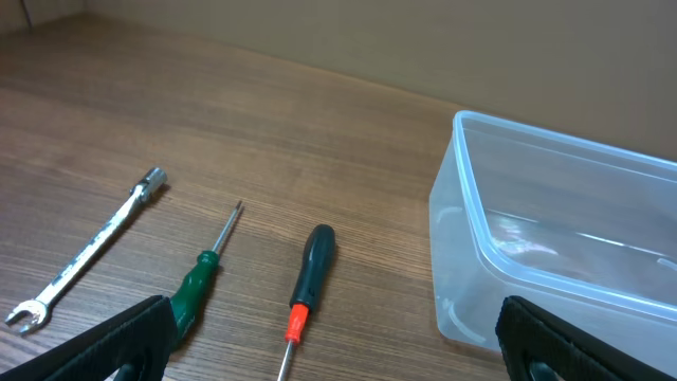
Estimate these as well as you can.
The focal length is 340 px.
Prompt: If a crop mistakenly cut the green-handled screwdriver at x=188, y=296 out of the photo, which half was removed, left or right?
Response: left

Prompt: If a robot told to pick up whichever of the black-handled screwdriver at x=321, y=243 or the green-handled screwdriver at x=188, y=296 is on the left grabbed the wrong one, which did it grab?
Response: the black-handled screwdriver

